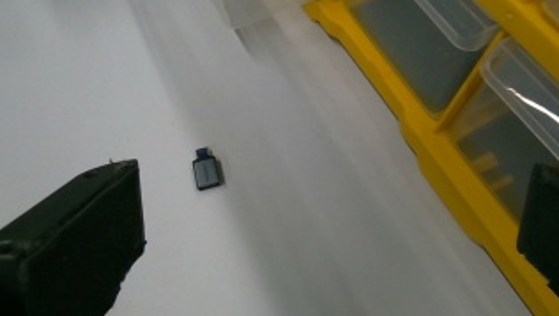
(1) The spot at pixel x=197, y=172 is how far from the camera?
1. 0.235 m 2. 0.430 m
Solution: 1
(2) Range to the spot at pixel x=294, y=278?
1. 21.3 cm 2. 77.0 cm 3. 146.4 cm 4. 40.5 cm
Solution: 1
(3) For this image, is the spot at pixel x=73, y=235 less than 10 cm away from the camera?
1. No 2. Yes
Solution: 2
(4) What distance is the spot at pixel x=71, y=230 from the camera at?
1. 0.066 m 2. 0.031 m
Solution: 1
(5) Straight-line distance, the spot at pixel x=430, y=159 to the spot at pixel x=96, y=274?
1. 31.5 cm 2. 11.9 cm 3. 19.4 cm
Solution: 3
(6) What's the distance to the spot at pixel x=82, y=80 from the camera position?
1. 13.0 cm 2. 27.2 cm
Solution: 2
